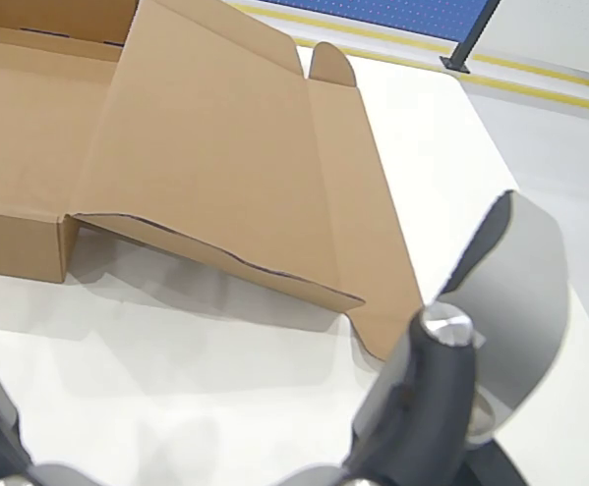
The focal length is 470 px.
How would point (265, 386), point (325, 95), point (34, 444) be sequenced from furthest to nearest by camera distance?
1. point (325, 95)
2. point (265, 386)
3. point (34, 444)

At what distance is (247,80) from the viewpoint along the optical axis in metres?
0.46

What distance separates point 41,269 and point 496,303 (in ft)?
0.89

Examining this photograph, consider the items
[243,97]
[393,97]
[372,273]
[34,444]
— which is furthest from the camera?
[393,97]

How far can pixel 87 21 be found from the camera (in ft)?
1.48

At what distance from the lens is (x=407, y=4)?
2427 millimetres

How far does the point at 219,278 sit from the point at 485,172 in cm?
32.9

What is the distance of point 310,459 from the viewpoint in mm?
288

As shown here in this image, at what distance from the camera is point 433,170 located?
1.653 feet

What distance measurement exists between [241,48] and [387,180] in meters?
0.21

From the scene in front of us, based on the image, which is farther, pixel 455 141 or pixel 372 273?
pixel 455 141

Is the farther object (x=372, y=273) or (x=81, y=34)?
(x=81, y=34)

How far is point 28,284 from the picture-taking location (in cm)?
28.8

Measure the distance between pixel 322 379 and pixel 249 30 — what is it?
1.251 ft

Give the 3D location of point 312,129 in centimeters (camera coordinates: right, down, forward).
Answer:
(1.8, -11.3, 47.1)

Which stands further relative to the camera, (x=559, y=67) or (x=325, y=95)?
(x=559, y=67)

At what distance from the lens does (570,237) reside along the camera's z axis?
1897 mm

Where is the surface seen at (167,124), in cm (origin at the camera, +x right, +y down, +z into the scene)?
(-9.5, -9.1, 34.5)

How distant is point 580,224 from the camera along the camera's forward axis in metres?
1.97

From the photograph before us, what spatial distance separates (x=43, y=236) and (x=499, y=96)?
263.3cm

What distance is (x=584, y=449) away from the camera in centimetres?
35.6

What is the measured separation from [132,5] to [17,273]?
31.6 cm

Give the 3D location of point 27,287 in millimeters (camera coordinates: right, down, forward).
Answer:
(-175, 31, 287)
